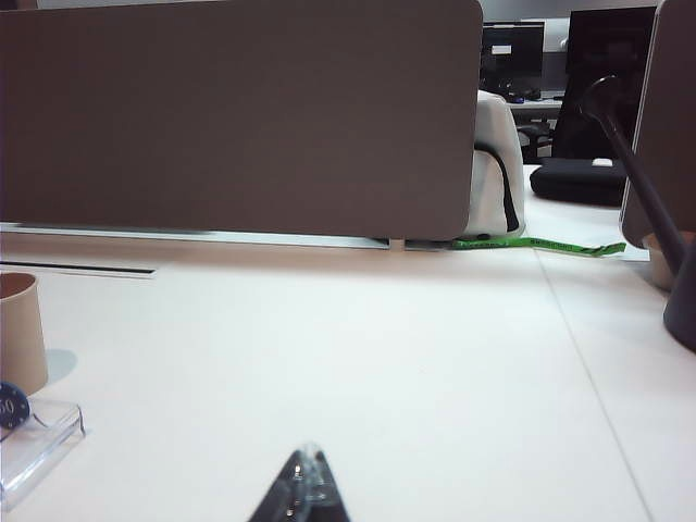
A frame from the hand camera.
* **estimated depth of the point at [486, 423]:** 38 centimeters
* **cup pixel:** [20, 327]
